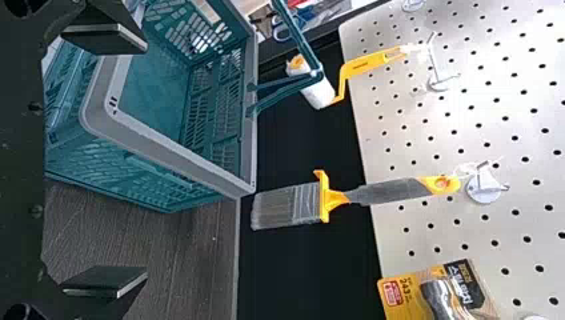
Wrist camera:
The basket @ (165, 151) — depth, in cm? 27.0
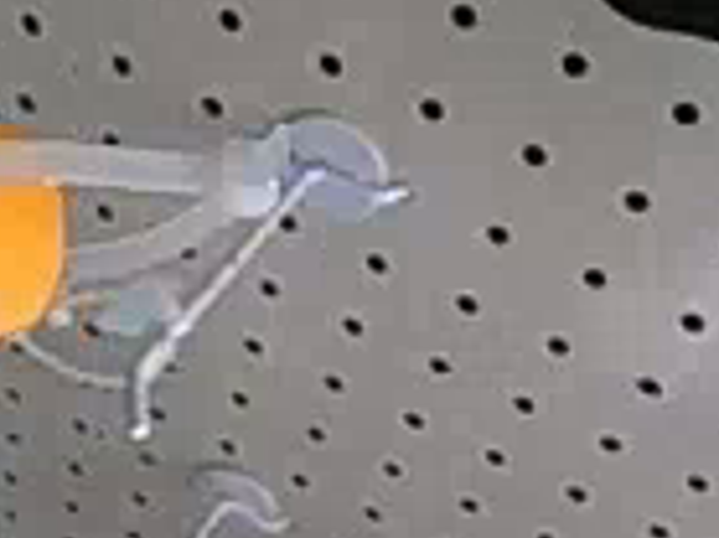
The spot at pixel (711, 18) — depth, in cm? 15.6
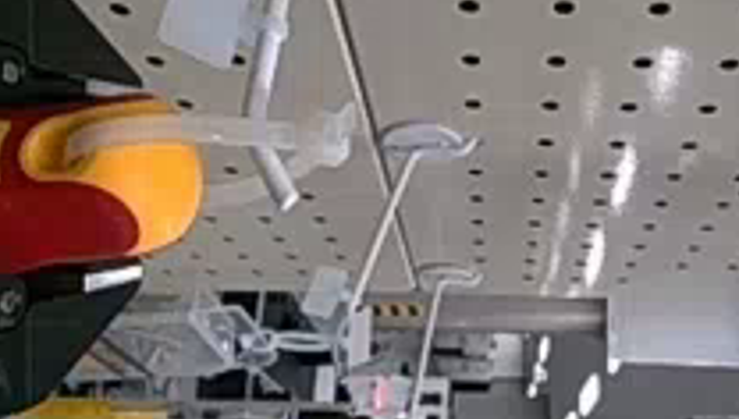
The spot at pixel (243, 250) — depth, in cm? 45.6
